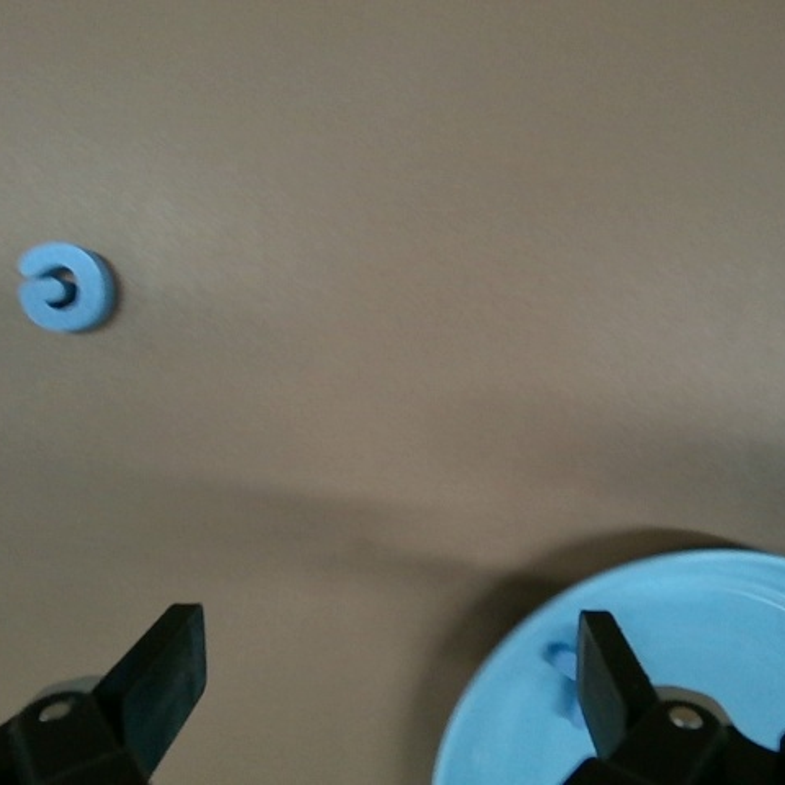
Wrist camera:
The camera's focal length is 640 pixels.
lateral delta fingertips to the blue plate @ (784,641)
[centimetres]
=> 14.2 cm to the right
Is the blue plate still farther away than 5 cm along the line the tool tip is pointing?
=> yes
Tell me whether the blue plate is above or below the gripper axis in the wrist view, and how far. [centimetres]
=> 3.5 cm down
